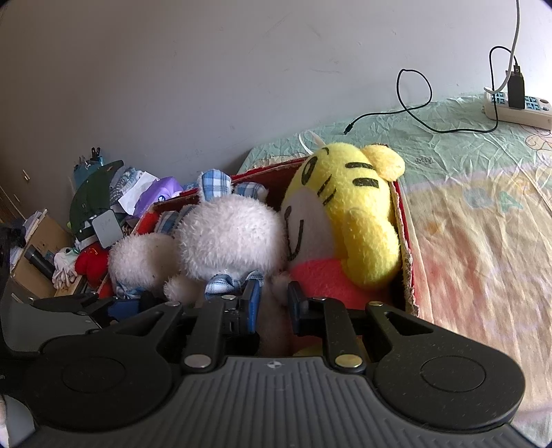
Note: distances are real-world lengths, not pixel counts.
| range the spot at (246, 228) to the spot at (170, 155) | 71.2 cm |
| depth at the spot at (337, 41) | 43.7 cm |
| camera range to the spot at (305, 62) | 48.9 cm |
